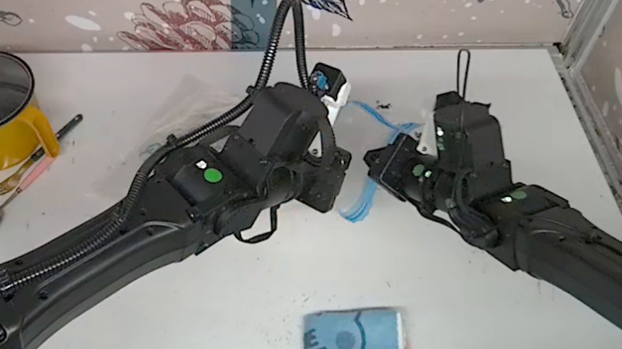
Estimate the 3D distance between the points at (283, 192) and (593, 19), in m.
0.872
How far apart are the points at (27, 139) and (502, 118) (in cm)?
79.9
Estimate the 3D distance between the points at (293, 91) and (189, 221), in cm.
16.5
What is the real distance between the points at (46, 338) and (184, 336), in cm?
45.0
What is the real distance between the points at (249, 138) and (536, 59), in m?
0.850
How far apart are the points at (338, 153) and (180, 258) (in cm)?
22.5
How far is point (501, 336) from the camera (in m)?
0.885
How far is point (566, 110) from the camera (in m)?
1.160
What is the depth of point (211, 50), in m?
1.272
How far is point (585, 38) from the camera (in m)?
1.221
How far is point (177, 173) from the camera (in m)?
0.561
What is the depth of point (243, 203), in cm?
55.8
